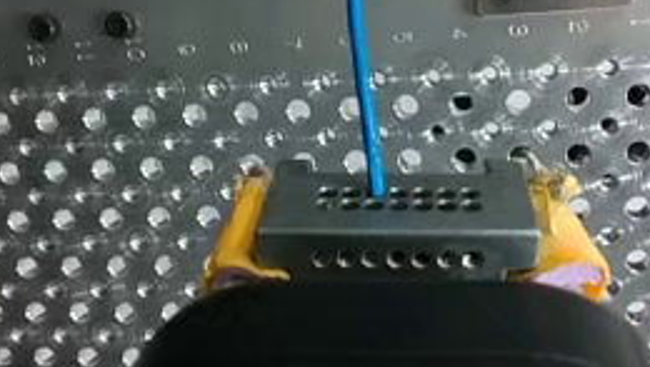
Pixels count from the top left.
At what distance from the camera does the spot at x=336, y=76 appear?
Roughly 27.5 cm.

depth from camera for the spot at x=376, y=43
I'd estimate 27.0 cm.

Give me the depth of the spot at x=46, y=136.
Looks like 30.8 cm.

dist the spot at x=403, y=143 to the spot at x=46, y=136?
roughly 14.1 cm

